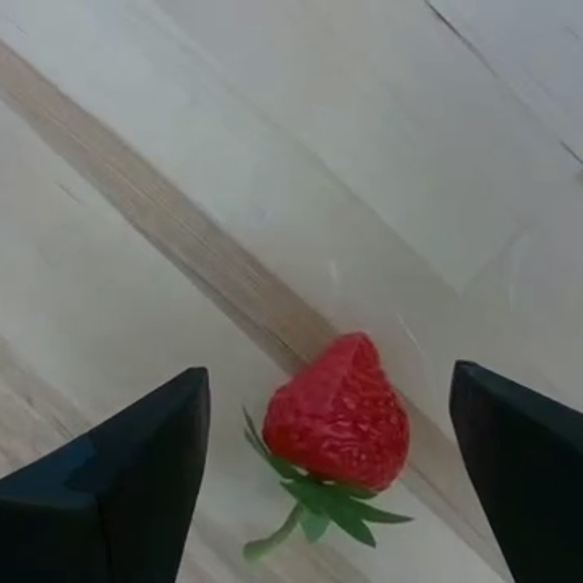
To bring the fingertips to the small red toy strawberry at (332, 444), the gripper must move 0.1 cm to the right, 0.8 cm down and 0.8 cm back.
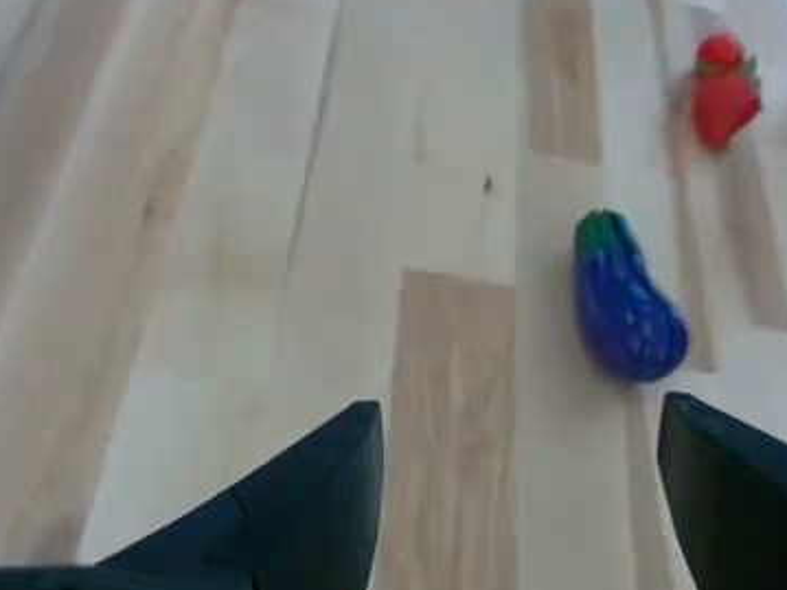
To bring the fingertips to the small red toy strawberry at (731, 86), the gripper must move 12.4 cm to the right, 3.8 cm up and 26.3 cm forward.
